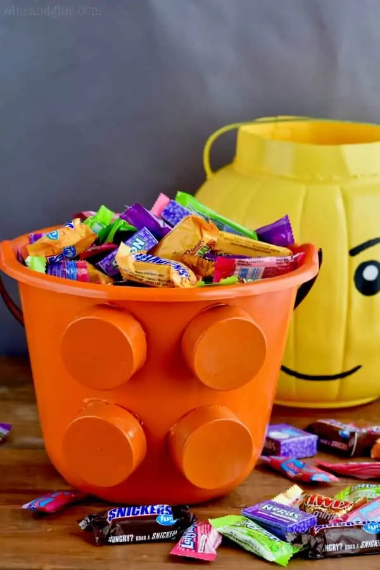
How far away from the viewer does the purple candy wrapper @ [280, 518] sit?
Options: 80.1cm | 176.2cm | 36.4cm | 16.6cm
80.1cm
Measure the pink candy wrapper @ [254, 266] to the purple candy wrapper @ [280, 518], straight line.
Options: 12.6cm | 8.3cm | 19.0cm
19.0cm
Please estimate how far the yellow candy wrapper @ [153, 270] lies from the green candy wrapper @ [213, 216].
Options: 101.8cm | 50.6cm | 12.5cm | 25.2cm
12.5cm
What's the z-distance of the red candy wrapper @ [298, 470] from the camera?
Options: 156.5cm | 89.8cm
89.8cm
